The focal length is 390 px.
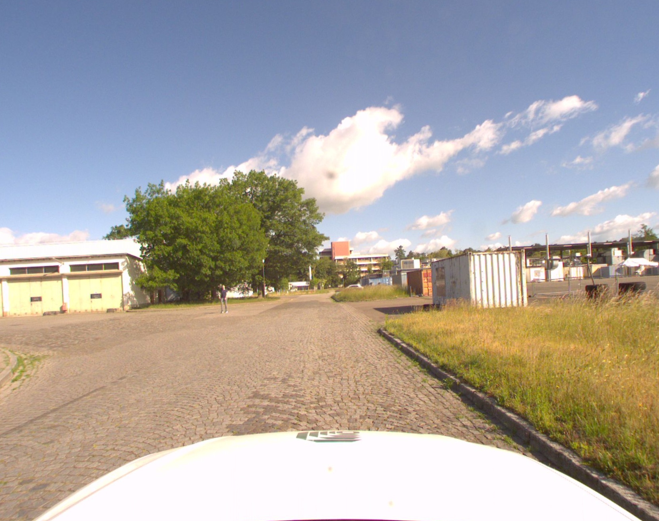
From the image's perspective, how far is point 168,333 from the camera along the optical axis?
14469 mm

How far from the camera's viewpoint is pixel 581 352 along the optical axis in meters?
5.59

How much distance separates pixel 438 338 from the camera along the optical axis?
27.9 ft

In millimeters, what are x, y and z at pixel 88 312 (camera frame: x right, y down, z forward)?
(-23988, 5101, 37790)

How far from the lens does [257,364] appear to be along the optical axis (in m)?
7.51

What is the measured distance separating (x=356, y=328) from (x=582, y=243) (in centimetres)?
7735

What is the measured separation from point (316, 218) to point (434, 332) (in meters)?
45.0

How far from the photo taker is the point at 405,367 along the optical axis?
7108 millimetres

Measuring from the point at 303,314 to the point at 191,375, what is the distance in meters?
15.0

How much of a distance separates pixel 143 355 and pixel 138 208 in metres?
34.2

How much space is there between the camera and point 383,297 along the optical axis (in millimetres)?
36443

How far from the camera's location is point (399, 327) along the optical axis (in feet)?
37.9

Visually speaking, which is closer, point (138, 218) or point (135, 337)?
point (135, 337)

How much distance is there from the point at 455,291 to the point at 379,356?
11346 millimetres

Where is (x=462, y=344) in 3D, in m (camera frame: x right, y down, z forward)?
(2.51, 1.59, 7.34)

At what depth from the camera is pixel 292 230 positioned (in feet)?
183

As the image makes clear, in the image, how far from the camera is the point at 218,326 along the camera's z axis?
16.2 m

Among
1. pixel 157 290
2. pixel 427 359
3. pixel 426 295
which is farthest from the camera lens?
pixel 157 290

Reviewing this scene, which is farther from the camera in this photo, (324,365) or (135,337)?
(135,337)

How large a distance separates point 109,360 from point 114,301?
32.9 m

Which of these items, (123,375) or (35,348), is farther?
(35,348)

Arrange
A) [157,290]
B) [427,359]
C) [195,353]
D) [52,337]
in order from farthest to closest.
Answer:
[157,290] > [52,337] > [195,353] > [427,359]

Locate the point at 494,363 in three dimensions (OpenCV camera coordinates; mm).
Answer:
(2436, 1514, 5698)
